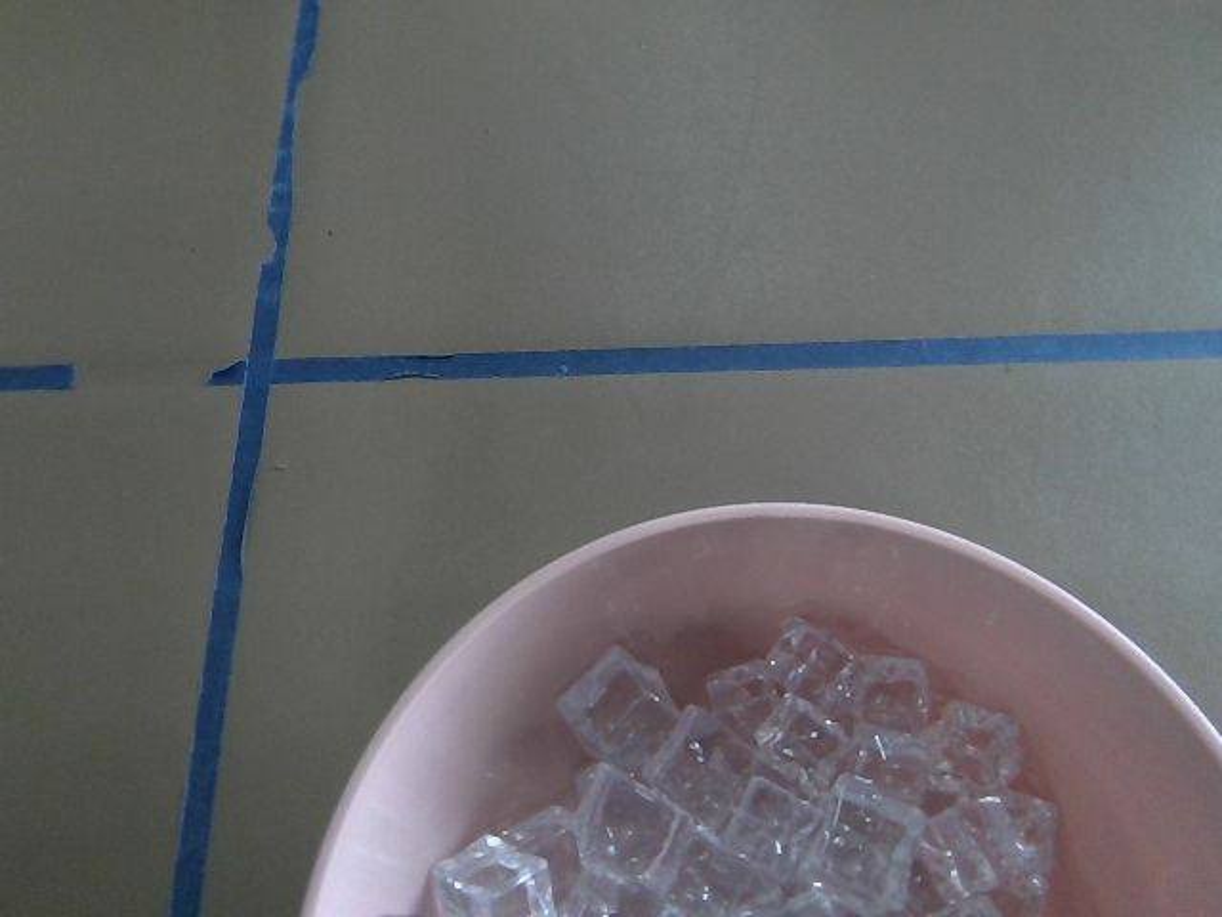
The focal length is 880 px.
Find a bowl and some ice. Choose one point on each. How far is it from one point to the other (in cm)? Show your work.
Bowl: pixel (694, 591), depth ≈ 22.8 cm
Ice: pixel (621, 715), depth ≈ 24.4 cm
Offset in the image plane ≈ 4.1 cm
Depth offset = 24.4 − 22.8 = 1.6 cm
Straight-line distance = √(offset in the image plane² + depth offset²) = √(4.1² + 1.6²) = 4.4 cm
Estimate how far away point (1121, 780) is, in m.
0.203
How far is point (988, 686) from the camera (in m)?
0.230
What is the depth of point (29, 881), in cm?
28.0
